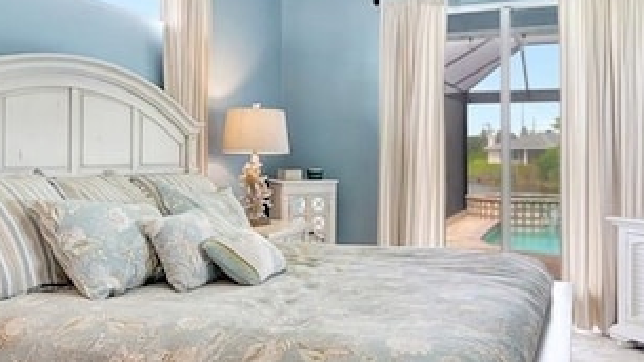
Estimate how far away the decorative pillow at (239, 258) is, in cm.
232.0
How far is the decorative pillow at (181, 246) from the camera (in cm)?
228.3
